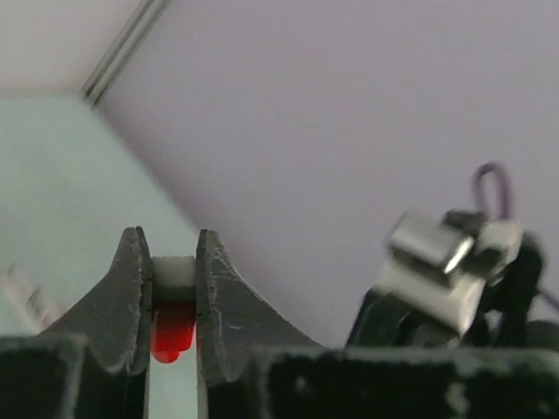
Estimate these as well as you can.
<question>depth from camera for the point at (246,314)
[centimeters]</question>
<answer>8.9</answer>
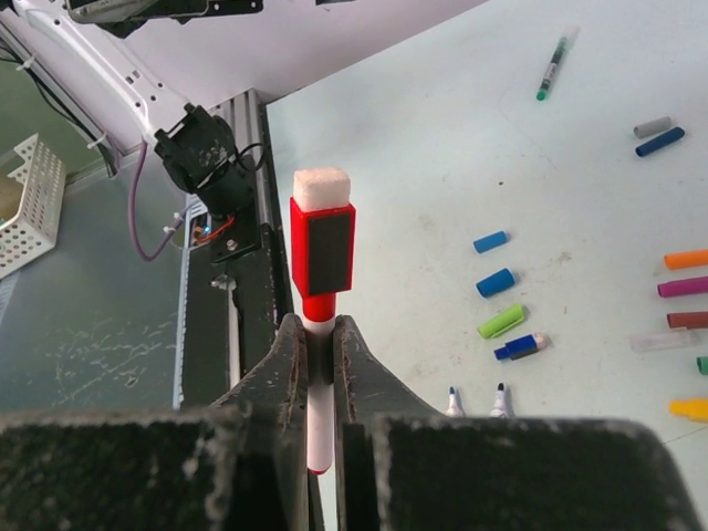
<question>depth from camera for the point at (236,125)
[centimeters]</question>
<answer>80.6</answer>
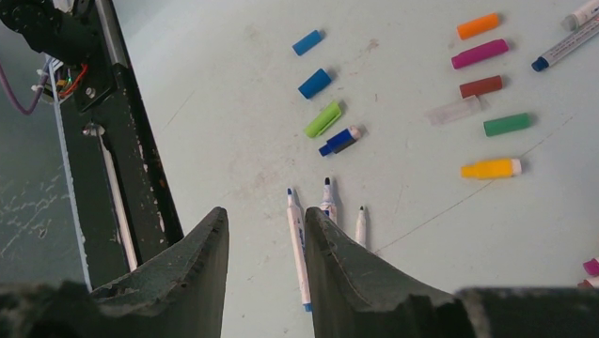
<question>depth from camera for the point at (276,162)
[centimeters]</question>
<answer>40.5</answer>
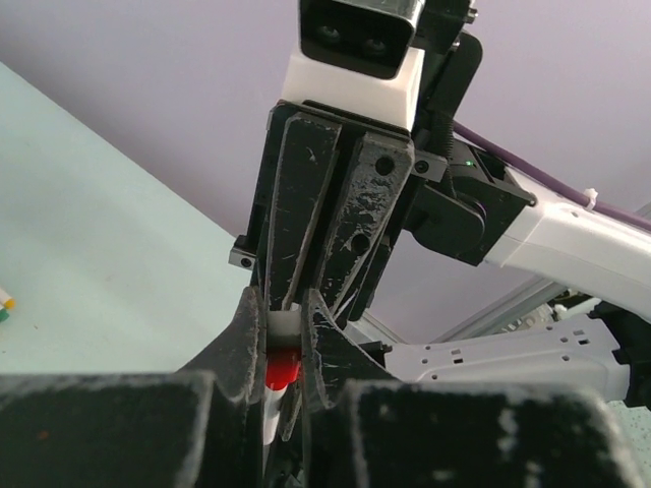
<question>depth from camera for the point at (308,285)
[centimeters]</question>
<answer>18.2</answer>
